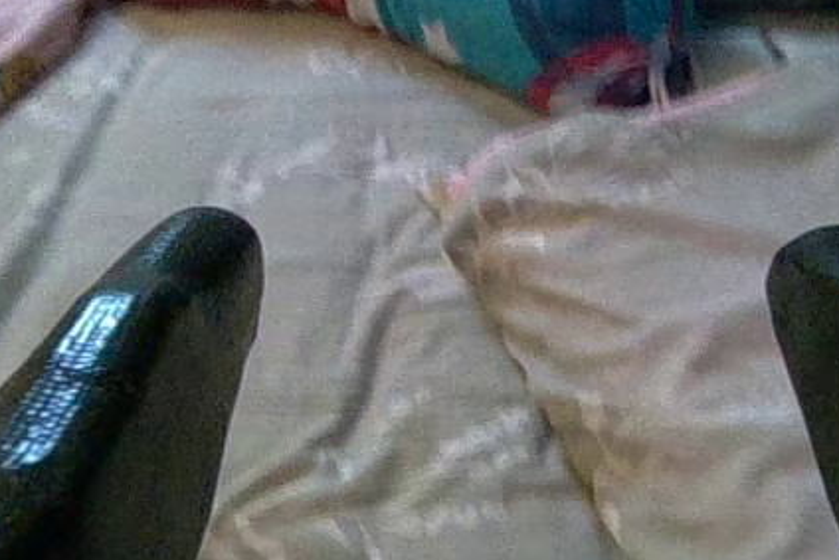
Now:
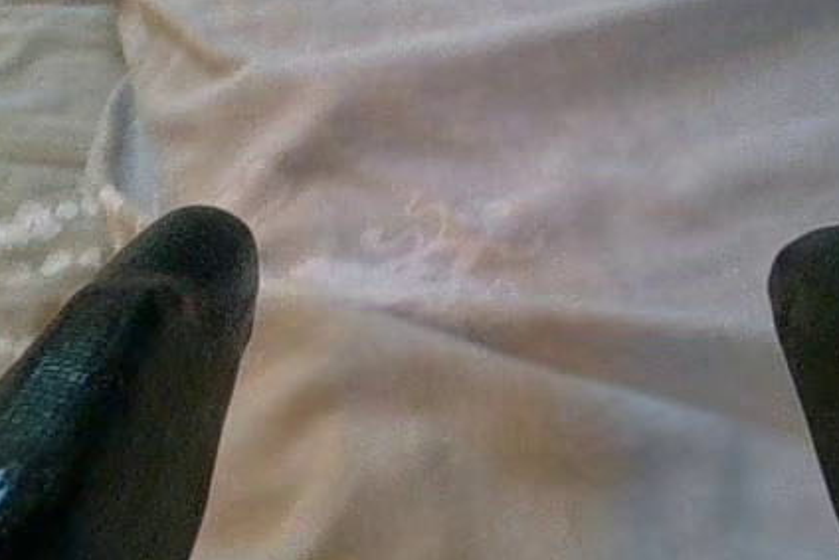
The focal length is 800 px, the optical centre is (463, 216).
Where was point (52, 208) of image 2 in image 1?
[484, 428]
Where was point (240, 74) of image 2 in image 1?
[647, 326]
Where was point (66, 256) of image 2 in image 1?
[507, 456]
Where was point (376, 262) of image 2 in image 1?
[761, 403]
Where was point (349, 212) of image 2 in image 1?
[738, 384]
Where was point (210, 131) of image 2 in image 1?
[638, 355]
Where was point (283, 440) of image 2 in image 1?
[757, 489]
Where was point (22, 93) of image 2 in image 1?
[441, 364]
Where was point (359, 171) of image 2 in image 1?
[734, 364]
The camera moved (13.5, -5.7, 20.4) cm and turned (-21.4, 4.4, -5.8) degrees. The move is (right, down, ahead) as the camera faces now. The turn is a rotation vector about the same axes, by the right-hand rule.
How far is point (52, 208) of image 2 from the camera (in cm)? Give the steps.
Match in image 1: (484, 428)
Lens distortion: small
Without the rotation = (484, 428) rotated by (21.4, -4.4, 5.8) degrees = (416, 122)
Parallax in x = 416 - 52 = 364 px
Pixels from centre = 416 - 463 = -47 px
Depth = (focal length * move right - pixels from centre * move ahead) / parallax = (800 * 13.5 - (-47) * 20.4) / 364 = (10800 - (-958.8)) / 364 = 11758.8 / 364 = 32.3 cm
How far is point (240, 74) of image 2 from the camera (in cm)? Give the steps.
Match in image 1: (647, 326)
Lens distortion: small
Without the rotation = (647, 326) rotated by (21.4, -4.4, 5.8) degrees = (588, 39)
Parallax in x = 588 - 240 = 348 px
Pixels from centre = 588 - 463 = 125 px
Depth = (focal length * move right - pixels from centre * move ahead) / parallax = (800 * 13.5 - 125 * 20.4) / 348 = (10800 - 2550) / 348 = 8250 / 348 = 23.7 cm
